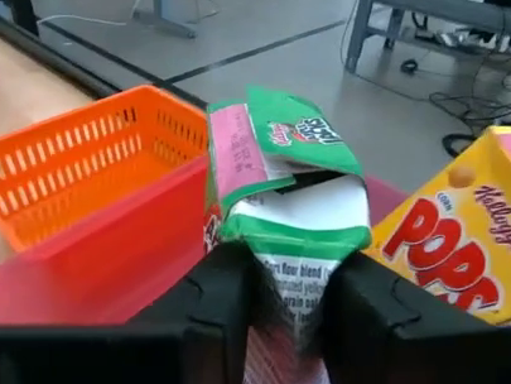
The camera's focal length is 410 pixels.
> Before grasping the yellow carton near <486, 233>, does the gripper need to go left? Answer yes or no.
no
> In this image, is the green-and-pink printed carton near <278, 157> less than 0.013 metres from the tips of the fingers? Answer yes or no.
no
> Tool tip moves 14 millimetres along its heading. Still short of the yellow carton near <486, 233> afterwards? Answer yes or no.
yes
